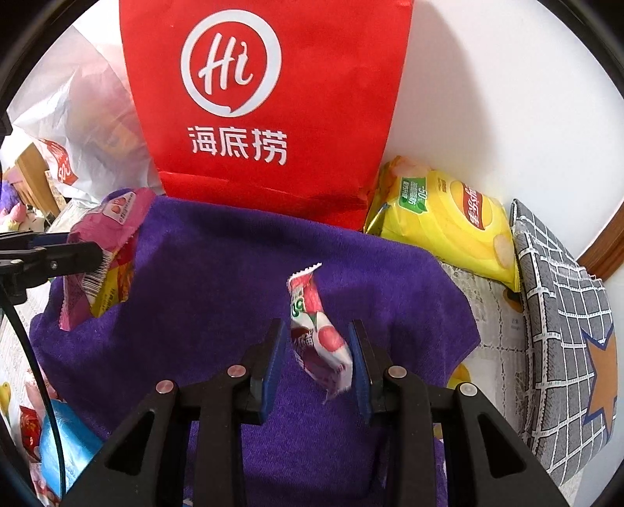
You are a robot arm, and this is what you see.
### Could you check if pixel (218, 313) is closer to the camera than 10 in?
Yes

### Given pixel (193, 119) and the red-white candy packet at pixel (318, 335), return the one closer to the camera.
The red-white candy packet at pixel (318, 335)

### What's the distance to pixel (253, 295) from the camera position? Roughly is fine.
18 cm

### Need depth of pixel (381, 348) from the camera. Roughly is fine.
9 cm

